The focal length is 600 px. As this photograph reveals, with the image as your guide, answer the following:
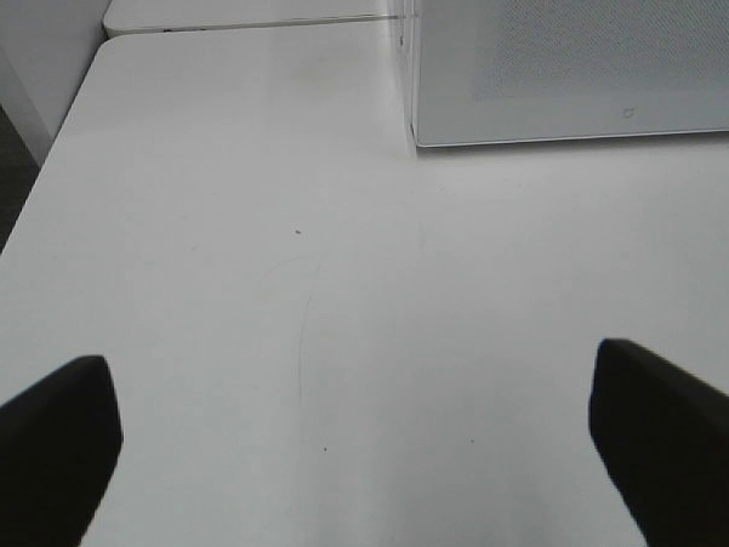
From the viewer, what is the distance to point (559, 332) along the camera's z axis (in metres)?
0.422

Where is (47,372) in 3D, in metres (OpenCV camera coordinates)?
(-0.221, 0.069, 0.420)

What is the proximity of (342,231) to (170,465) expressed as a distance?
218 mm

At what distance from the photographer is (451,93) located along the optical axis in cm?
48.0

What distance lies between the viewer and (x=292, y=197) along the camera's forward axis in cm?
52.1

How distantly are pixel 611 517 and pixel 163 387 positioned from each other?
289mm

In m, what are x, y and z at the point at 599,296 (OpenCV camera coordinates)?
(0.170, 0.016, 0.439)

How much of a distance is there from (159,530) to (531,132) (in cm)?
41.4

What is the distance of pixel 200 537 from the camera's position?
1.141 ft

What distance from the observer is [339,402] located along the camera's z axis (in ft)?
1.301

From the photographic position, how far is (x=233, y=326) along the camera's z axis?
0.437m

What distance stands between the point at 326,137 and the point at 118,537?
1.223 feet

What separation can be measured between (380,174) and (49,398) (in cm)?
45.3

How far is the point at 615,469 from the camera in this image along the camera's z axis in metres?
0.116

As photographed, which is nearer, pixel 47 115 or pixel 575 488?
pixel 575 488

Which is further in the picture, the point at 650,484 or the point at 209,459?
the point at 209,459

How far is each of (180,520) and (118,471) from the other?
54 millimetres

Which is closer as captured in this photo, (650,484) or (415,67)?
(650,484)

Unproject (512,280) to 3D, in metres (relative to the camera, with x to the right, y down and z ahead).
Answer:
(0.111, 0.005, 0.452)

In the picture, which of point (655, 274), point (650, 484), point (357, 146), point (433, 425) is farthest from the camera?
point (357, 146)

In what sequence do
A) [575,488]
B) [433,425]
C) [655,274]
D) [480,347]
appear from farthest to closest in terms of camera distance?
[655,274]
[480,347]
[433,425]
[575,488]

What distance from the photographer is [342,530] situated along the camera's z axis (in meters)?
0.347

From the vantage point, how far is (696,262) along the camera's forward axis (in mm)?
454
